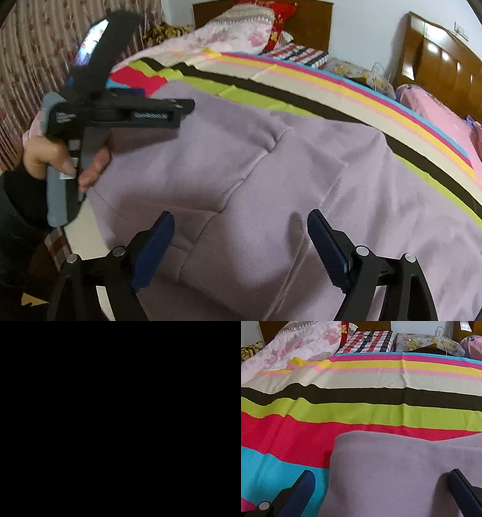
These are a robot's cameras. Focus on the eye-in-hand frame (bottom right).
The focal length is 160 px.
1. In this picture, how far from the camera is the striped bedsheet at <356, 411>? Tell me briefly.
The camera sees the striped bedsheet at <356, 411> at a depth of 23 cm.
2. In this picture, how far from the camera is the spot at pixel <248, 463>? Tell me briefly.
The camera sees the spot at pixel <248, 463> at a depth of 16 cm.
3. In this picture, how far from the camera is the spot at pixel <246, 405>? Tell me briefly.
The camera sees the spot at pixel <246, 405> at a depth of 26 cm.
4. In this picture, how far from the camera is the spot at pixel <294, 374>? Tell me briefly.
The camera sees the spot at pixel <294, 374> at a depth of 34 cm.
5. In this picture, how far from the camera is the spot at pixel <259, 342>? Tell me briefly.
The camera sees the spot at pixel <259, 342> at a depth of 153 cm.
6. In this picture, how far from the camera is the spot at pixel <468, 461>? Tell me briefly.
The camera sees the spot at pixel <468, 461> at a depth of 11 cm.
